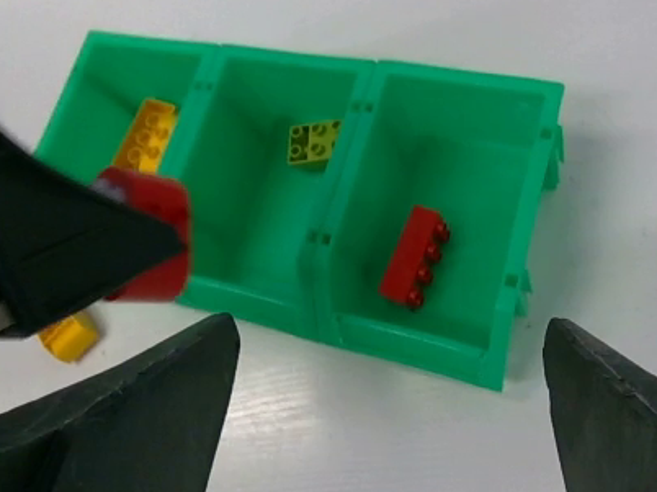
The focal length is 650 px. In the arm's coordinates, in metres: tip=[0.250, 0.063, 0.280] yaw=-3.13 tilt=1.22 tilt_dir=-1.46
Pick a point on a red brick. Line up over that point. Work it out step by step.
Red brick: at (412, 255)
Going straight down, the gripper lands at: (526, 420)
Gap right in the picture ≈ -0.063 m
Gap up in the picture ≈ 0.101 m
Picture right, in the arm's axes = (cos(yaw), sin(yaw)) = (cos(-3.13), sin(-3.13)) = (-1.000, -0.012)
Picture up, in the arm's axes = (-sin(yaw), cos(yaw)) = (0.012, -1.000)
Move = gap right × picture right + gap up × picture up = -0.063 × (-1.000, -0.012) + 0.101 × (0.012, -1.000) = (0.064, -0.100) m
Target = tip + move = (0.250, 0.063) + (0.064, -0.100) = (0.314, -0.037) m
Length of the move = √(0.064² + (-0.100)²) = 0.119 m
Lined up already (within 0.02 m)? 0.119 ≥ 0.02, so no
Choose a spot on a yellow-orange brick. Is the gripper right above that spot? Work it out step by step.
Yellow-orange brick: at (149, 134)
Going straight down, the gripper lands at: (526, 420)
Gap right in the picture ≈ -0.273 m
Gap up in the picture ≈ 0.217 m
Picture right, in the arm's axes = (cos(yaw), sin(yaw)) = (cos(-3.13), sin(-3.13)) = (-1.000, -0.012)
Picture up, in the arm's axes = (-sin(yaw), cos(yaw)) = (0.012, -1.000)
Move = gap right × picture right + gap up × picture up = -0.273 × (-1.000, -0.012) + 0.217 × (0.012, -1.000) = (0.276, -0.214) m
Target = tip + move = (0.250, 0.063) + (0.276, -0.214) = (0.526, -0.151) m
Length of the move = √(0.276² + (-0.214)²) = 0.349 m
Lined up (within 0.02 m)? 0.349 ≥ 0.02, so no
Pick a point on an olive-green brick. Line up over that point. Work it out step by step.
Olive-green brick: at (311, 144)
Going straight down, the gripper lands at: (526, 420)
Gap right in the picture ≈ -0.140 m
Gap up in the picture ≈ 0.194 m
Picture right, in the arm's axes = (cos(yaw), sin(yaw)) = (cos(-3.13), sin(-3.13)) = (-1.000, -0.012)
Picture up, in the arm's axes = (-sin(yaw), cos(yaw)) = (0.012, -1.000)
Move = gap right × picture right + gap up × picture up = -0.140 × (-1.000, -0.012) + 0.194 × (0.012, -1.000) = (0.142, -0.192) m
Target = tip + move = (0.250, 0.063) + (0.142, -0.192) = (0.392, -0.129) m
Length of the move = √(0.142² + (-0.192)²) = 0.239 m
Lined up already (within 0.02 m)? 0.239 ≥ 0.02, so no
